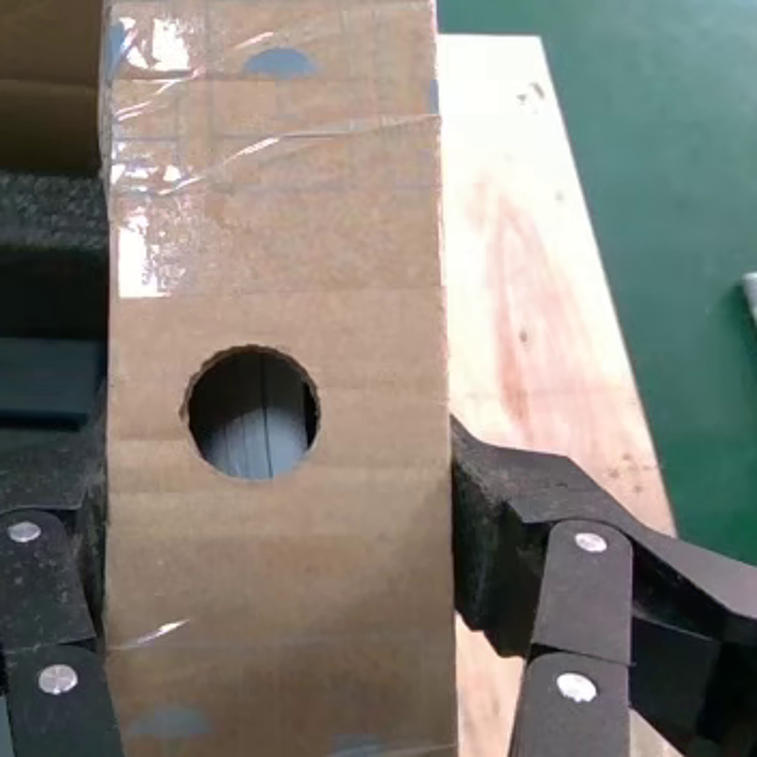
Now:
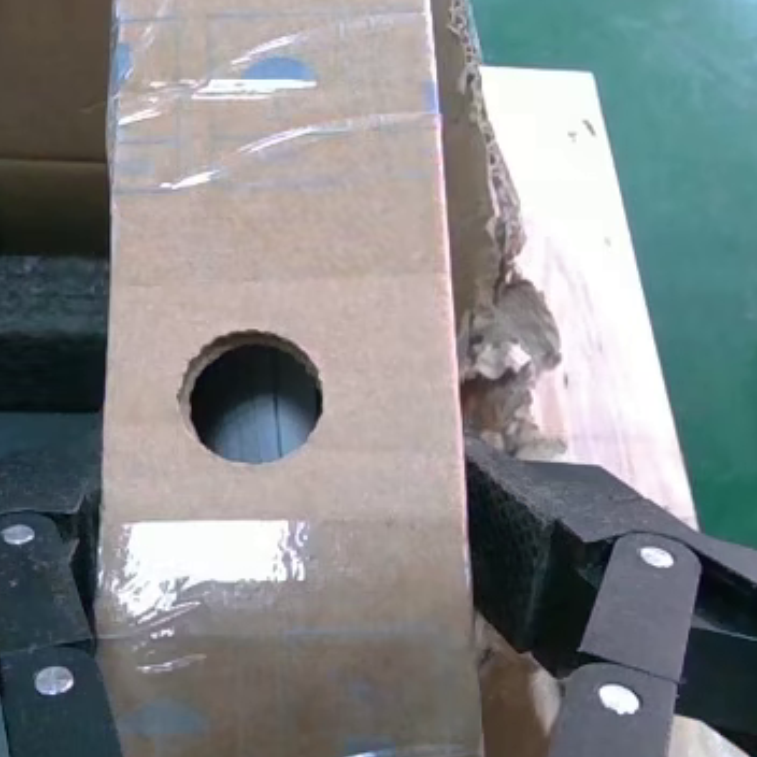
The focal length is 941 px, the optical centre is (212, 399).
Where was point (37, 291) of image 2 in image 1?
out of view
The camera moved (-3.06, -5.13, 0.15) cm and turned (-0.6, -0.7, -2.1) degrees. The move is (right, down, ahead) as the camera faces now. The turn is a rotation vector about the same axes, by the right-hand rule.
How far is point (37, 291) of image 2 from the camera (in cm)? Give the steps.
Same point in image 1: out of view, so can't triangulate
Estimated depth ~ 40.0 cm
